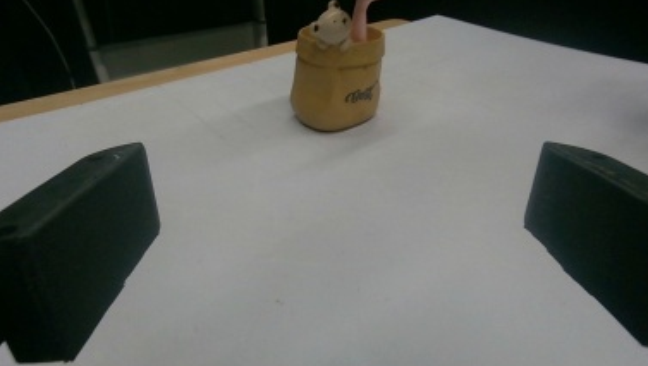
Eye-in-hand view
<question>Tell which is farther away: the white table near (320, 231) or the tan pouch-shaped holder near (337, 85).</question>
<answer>tan pouch-shaped holder</answer>
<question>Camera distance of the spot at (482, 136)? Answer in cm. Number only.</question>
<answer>33.9</answer>
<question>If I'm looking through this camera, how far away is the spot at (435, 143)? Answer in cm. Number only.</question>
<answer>32.9</answer>
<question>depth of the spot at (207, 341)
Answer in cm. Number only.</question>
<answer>17.7</answer>
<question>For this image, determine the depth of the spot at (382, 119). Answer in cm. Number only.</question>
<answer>36.3</answer>
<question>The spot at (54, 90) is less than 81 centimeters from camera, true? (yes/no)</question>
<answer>No</answer>
